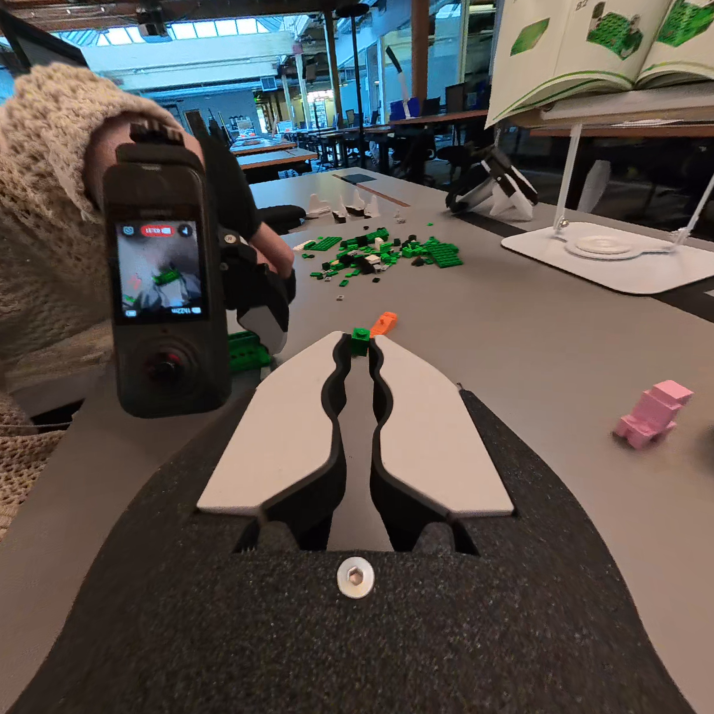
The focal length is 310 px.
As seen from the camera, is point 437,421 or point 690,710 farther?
point 437,421

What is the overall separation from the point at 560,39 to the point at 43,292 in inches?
21.12

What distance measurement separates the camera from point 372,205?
753 mm

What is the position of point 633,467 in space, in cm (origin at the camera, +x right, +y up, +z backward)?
(16.3, -6.5, -18.2)

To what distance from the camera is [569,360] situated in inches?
10.31

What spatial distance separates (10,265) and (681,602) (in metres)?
0.461

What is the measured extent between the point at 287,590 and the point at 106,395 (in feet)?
1.082

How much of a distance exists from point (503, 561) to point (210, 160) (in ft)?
0.719

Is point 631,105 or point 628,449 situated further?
point 631,105

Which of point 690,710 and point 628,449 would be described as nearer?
point 690,710

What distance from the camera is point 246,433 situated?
0.260 feet

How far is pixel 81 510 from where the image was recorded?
199mm

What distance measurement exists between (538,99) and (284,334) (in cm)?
37.9

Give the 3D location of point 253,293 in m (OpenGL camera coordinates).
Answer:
(-0.068, 0.041, -0.207)

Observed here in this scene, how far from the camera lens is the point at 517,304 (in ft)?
1.125

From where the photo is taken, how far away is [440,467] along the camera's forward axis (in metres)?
0.071

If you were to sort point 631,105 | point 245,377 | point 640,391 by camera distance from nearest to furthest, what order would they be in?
point 640,391 → point 245,377 → point 631,105

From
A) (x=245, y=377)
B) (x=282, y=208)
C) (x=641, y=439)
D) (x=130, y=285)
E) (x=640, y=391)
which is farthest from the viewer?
(x=282, y=208)

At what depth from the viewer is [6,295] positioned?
0.835ft

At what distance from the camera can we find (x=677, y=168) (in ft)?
4.153

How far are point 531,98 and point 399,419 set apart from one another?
0.431 meters

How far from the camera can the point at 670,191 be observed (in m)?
2.596

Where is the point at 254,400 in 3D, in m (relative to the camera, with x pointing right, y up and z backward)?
(-0.030, -0.013, -0.090)
